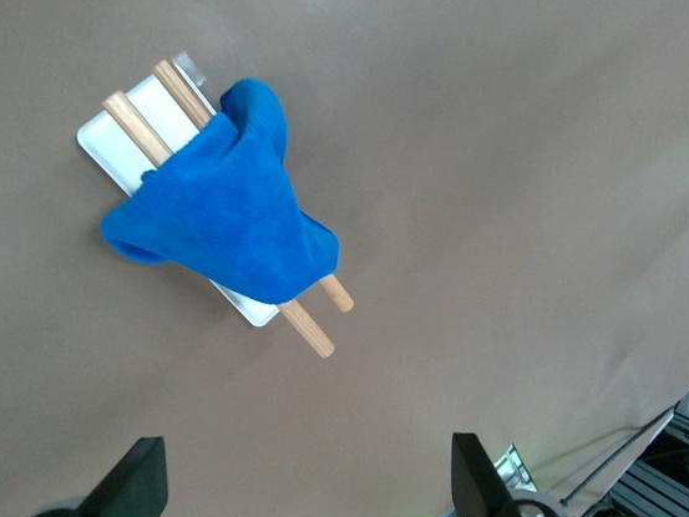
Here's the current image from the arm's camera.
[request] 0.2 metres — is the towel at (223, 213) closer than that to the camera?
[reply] No
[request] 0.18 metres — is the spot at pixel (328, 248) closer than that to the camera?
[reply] No
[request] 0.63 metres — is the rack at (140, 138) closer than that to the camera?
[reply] Yes
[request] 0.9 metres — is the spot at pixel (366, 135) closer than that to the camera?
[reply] Yes
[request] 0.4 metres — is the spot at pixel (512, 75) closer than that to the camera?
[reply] No
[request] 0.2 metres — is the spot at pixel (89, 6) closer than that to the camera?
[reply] No
